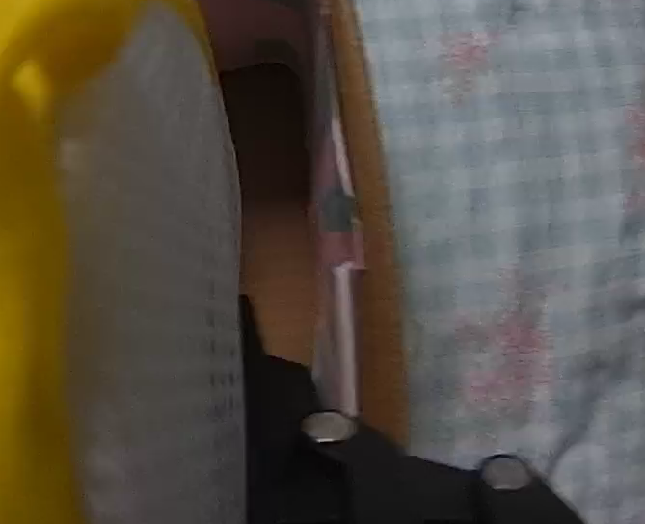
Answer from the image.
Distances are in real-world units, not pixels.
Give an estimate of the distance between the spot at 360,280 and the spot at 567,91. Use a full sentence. The 3D distance between the spot at 360,280 and the spot at 567,91 comes to 6.2 inches.
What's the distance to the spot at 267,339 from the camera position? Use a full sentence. The camera sees the spot at 267,339 at a depth of 8.6 inches.
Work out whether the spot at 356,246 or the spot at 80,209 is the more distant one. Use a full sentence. Of the spot at 356,246 and the spot at 80,209, the one with the larger depth is the spot at 356,246.
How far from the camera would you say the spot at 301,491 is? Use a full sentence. The spot at 301,491 appears at a camera distance of 3.0 inches.
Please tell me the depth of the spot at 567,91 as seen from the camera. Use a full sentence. The spot at 567,91 appears at a camera distance of 9.1 inches.
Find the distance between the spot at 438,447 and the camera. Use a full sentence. From the viewpoint of this photo, the spot at 438,447 is 9.0 inches away.
